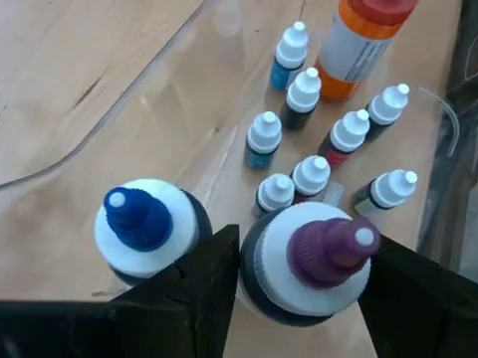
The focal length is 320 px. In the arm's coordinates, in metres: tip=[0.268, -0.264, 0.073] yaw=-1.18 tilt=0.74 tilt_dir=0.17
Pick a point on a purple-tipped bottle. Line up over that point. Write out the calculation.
Purple-tipped bottle: at (316, 260)
Going straight down, the gripper lands at: (283, 238)
Offset right in the picture ~ -0.005 m (measured parallel to the ground, though from here the point appears right of the landing spot)
Offset up in the picture ~ -0.013 m
Picture right, in the arm's axes = (cos(yaw), sin(yaw)) = (cos(-1.18), sin(-1.18)) = (0.381, -0.925)
Picture up, in the arm's axes = (-sin(yaw), cos(yaw)) = (0.925, 0.381)
Move = offset right * picture right + offset up * picture up = -0.005 * (0.381, -0.925) + (-0.013) * (0.925, 0.381) = (-0.014, 0.000) m
New position = tip + move = (0.268, -0.264) + (-0.014, 0.000) = (0.254, -0.264) m
Length of the move = sqrt((-0.014)**2 + 0.000**2) = 0.014 m
Lined up before the move (within 0.02 m)? 0.014 < 0.02, so yes
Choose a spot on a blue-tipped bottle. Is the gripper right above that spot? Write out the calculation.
Blue-tipped bottle: at (136, 224)
Going straight down, the gripper lands at: (283, 238)
Offset right in the picture ~ -0.044 m
Offset up in the picture ~ -0.004 m
Picture right, in the arm's axes = (cos(yaw), sin(yaw)) = (cos(-1.18), sin(-1.18)) = (0.381, -0.925)
Picture up, in the arm's axes = (-sin(yaw), cos(yaw)) = (0.925, 0.381)
Move = offset right * picture right + offset up * picture up = -0.044 * (0.381, -0.925) + (-0.004) * (0.925, 0.381) = (-0.020, 0.039) m
New position = tip + move = (0.268, -0.264) + (-0.020, 0.039) = (0.248, -0.225) m
Length of the move = sqrt((-0.020)**2 + 0.039**2) = 0.044 m
Lined up (within 0.02 m)? 0.044 >= 0.02, so no
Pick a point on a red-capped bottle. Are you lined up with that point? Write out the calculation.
Red-capped bottle: at (360, 41)
Going straight down, the gripper lands at: (283, 238)
Offset right in the picture ~ 0.051 m
Offset up in the picture ~ 0.110 m
Picture right, in the arm's axes = (cos(yaw), sin(yaw)) = (cos(-1.18), sin(-1.18)) = (0.381, -0.925)
Picture up, in the arm's axes = (-sin(yaw), cos(yaw)) = (0.925, 0.381)
Move = offset right * picture right + offset up * picture up = 0.051 * (0.381, -0.925) + 0.110 * (0.925, 0.381) = (0.121, -0.005) m
New position = tip + move = (0.268, -0.264) + (0.121, -0.005) = (0.389, -0.269) m
Length of the move = sqrt(0.121**2 + (-0.005)**2) = 0.121 m
Lined up (within 0.02 m)? 0.121 >= 0.02, so no
